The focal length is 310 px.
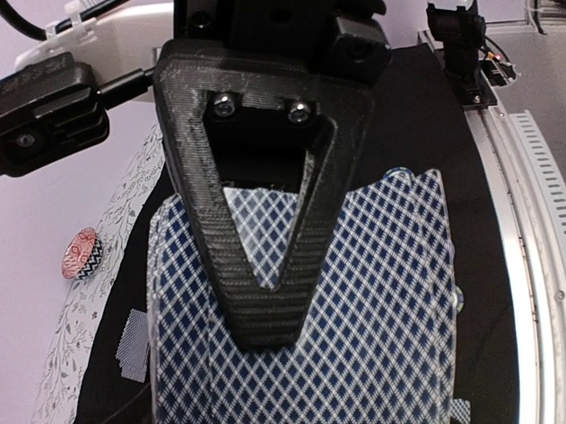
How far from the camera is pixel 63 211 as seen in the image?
55.7 cm

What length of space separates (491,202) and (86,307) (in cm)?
68.4

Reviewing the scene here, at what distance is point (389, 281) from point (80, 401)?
55.2 cm

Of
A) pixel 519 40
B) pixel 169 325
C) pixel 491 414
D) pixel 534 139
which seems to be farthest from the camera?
pixel 519 40

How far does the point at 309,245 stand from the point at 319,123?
0.035 m

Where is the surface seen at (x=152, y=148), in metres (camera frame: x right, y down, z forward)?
(-0.338, -0.165, 0.734)

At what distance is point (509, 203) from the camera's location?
0.958 ft

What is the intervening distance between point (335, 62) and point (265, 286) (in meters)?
0.065

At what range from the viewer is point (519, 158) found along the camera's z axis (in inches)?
12.33

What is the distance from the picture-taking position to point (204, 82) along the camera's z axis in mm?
74

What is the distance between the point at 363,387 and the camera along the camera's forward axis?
69 mm

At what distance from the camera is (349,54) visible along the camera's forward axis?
0.078 metres

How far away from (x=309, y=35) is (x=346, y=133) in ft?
0.101

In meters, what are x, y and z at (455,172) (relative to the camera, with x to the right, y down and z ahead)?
(0.219, -0.049, 0.344)

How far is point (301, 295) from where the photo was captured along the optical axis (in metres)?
0.073

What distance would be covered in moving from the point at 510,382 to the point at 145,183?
0.720 m

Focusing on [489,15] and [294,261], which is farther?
[489,15]

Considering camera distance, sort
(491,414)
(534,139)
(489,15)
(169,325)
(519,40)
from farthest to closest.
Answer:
(489,15), (519,40), (534,139), (491,414), (169,325)

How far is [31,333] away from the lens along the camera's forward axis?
443 millimetres

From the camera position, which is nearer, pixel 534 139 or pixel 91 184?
pixel 534 139

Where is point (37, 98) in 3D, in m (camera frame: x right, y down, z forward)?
(-0.077, -0.036, 0.070)

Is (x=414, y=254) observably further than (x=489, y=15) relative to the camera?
No

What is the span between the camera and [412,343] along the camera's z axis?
72 millimetres
